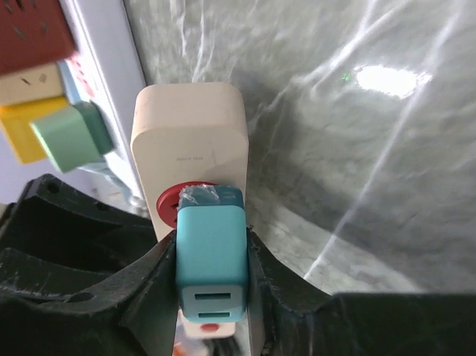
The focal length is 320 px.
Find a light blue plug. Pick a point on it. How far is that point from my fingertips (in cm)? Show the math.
Where the fingertips would meet: at (213, 235), depth ≈ 14.9 cm
Light blue plug: at (212, 261), depth ≈ 11.7 cm
Forward = object depth − fingertip depth = 11.7 − 14.9 = -3.2 cm
Right of the fingertips ≈ 0.1 cm
Down from the fingertips ≈ 0.5 cm
Distance = √(forward² + right² + down²) = √((-3.2)² + 0.1² + 0.5²) = 3.2 cm
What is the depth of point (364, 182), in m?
0.114
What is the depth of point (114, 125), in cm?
23.1
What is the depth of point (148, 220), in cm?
22.2
